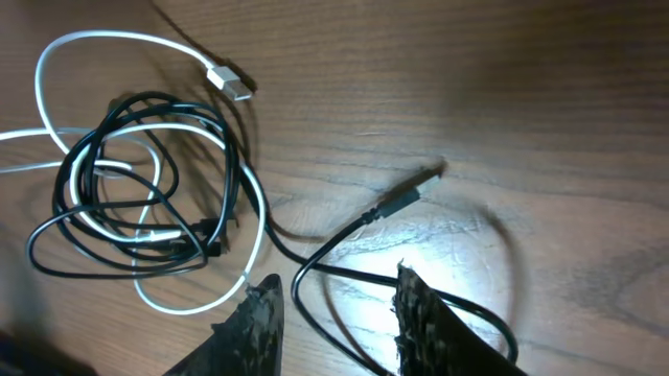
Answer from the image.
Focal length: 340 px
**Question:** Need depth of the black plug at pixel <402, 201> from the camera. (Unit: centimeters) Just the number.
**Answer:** 17.6

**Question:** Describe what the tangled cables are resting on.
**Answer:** The tangled cables are resting on a brown wooden surface.

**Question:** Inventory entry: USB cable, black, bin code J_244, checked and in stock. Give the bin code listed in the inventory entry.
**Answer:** The bin code listed is J_244.

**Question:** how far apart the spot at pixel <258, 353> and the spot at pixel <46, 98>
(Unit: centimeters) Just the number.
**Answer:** 31.7

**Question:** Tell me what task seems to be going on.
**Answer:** The gripper seems to be handling or untangling cables.

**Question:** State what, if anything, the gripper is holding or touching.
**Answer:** The gripper doesn't appear to be holding anything, though its dark fingers are right by a black cable.

